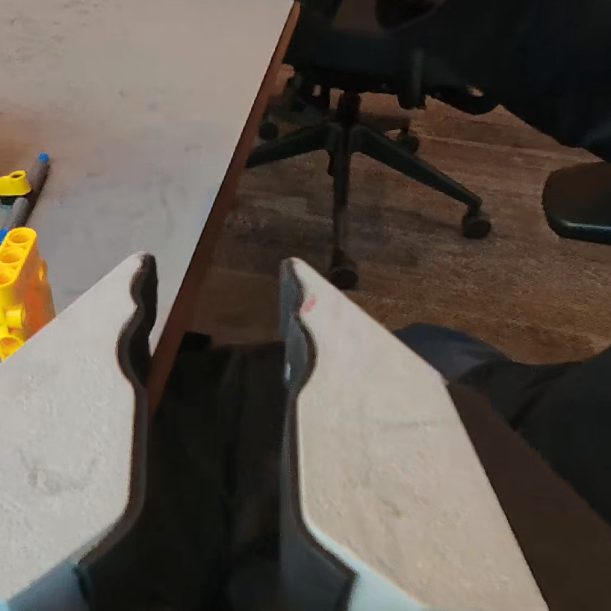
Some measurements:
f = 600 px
Prompt: What depth does the camera see point [276, 66] at?
Response: Looking through the camera, point [276, 66] is about 43.5 cm away.

Prompt: Does the camera see the office chair at [349, 131] from a shorter distance than point [10, 547]? Answer yes or no.
Response: No

Prompt: How distant is point [582, 189] from point [196, 371]?
Response: Point [196, 371] and point [582, 189] are 27.8 cm apart.

Prompt: i need the depth for point [582, 189]
Response: From the look of it, point [582, 189] is 42.3 cm from the camera.

Prompt: What's the range from the camera to point [571, 205]?
Response: Point [571, 205] appears at a camera distance of 41.1 cm.

